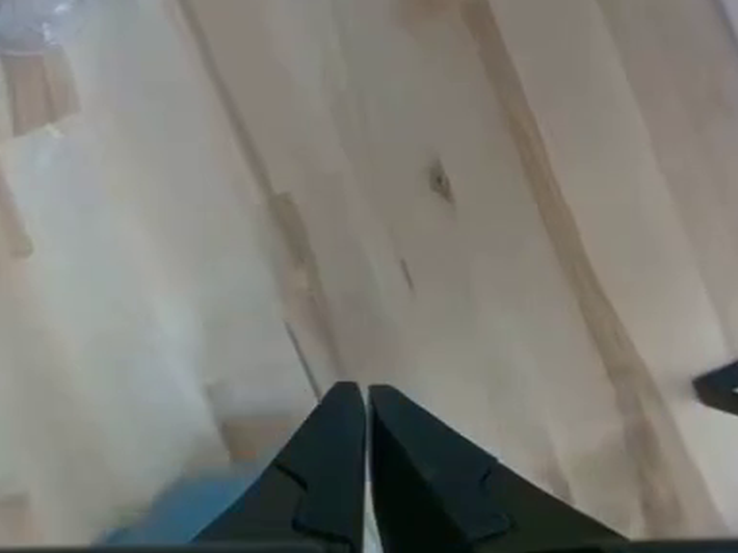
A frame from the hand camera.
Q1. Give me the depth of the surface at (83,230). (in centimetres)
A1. Around 25.6 centimetres

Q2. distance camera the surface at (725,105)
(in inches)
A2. Around 11.2 inches

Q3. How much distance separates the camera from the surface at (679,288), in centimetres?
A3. Around 27.9 centimetres

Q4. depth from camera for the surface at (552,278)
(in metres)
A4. Around 0.274 metres

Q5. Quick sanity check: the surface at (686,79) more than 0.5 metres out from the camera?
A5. No

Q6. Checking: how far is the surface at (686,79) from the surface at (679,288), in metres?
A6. Around 0.089 metres

